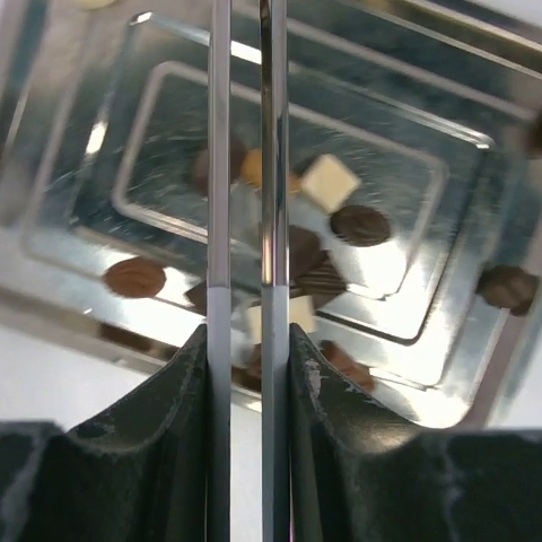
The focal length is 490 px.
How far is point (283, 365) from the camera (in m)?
0.12
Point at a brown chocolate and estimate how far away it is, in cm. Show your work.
Location: (359, 225)
Endpoints: (330, 225), (390, 225)
Size in the image = 390 - 330 = 60 px
Physical size ≈ 3.3 cm
Distance = focal length × physical size / size in the image = 490 × 3.3 / 60 = 26.9 cm
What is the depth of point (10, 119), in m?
0.28
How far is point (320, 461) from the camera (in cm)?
6.8
